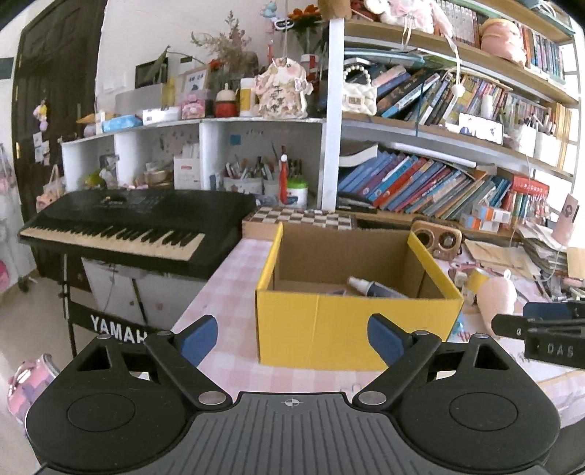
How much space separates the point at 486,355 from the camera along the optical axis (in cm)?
7.4

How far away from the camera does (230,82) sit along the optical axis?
2.365 feet

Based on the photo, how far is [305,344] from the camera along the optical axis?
0.306 metres

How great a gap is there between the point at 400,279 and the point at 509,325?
0.340 m

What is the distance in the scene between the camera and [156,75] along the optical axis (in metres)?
0.859

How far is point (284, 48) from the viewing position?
0.737 meters

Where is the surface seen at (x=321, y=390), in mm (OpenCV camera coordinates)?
(33, 165, 296)

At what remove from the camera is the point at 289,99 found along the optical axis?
64.4 cm

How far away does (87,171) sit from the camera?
3.404 ft

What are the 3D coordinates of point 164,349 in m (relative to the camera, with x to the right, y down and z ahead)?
(-0.043, 0.032, 0.080)

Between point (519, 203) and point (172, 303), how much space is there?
150.5 cm

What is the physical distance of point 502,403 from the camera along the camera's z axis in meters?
0.046

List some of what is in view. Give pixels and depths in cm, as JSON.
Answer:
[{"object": "yellow cardboard box", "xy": [350, 324], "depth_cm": 28.8}, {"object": "black keyboard", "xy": [128, 227], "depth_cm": 67.5}, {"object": "pale pink plush toy", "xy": [496, 296], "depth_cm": 36.6}, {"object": "small spray bottle", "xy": [372, 289], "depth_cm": 44.5}]

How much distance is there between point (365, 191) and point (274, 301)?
63.9 centimetres

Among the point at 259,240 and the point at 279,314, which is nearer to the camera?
the point at 279,314

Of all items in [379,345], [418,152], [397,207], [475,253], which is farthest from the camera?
[397,207]

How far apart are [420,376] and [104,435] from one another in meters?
0.086

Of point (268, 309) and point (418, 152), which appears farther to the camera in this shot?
point (418, 152)
